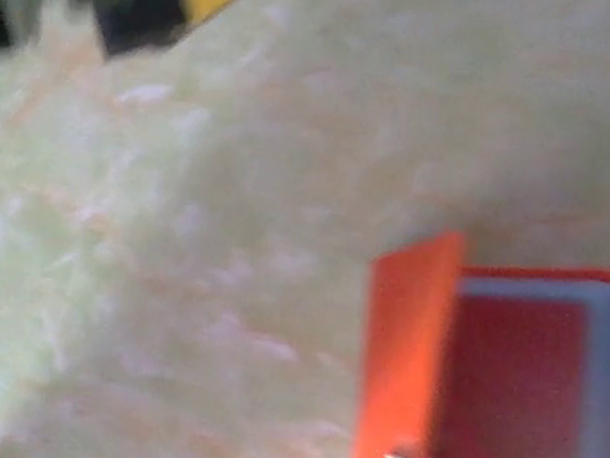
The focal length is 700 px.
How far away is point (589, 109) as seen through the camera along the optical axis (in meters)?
0.211

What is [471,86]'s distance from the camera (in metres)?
0.228

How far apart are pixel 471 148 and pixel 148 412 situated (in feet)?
0.498

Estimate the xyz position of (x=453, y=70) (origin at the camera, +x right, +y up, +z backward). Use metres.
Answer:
(0.047, 0.050, -0.232)

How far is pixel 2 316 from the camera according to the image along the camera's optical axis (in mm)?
308

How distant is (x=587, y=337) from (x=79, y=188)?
0.210m

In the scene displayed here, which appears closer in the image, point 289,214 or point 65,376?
point 289,214

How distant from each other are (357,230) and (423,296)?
0.041 meters

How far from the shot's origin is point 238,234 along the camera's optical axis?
25.8cm

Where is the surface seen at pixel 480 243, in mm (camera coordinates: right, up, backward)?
(53, -5, -217)

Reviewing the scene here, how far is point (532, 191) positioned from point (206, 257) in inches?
4.62

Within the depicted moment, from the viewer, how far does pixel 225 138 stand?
269 millimetres

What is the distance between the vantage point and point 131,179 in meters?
0.287

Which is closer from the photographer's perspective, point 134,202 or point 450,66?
point 450,66

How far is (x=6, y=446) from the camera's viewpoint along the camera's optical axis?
293mm

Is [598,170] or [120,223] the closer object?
[598,170]

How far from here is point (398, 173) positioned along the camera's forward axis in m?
0.234

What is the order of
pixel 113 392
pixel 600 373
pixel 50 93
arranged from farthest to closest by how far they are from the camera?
pixel 50 93 → pixel 113 392 → pixel 600 373

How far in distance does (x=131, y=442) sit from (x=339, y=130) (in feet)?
0.469

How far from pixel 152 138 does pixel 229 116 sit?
3.8 centimetres

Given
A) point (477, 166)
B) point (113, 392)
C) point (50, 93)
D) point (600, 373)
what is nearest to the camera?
point (600, 373)

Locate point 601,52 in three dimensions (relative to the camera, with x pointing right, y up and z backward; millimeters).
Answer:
(85, 51, -213)

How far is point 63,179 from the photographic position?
1.002ft
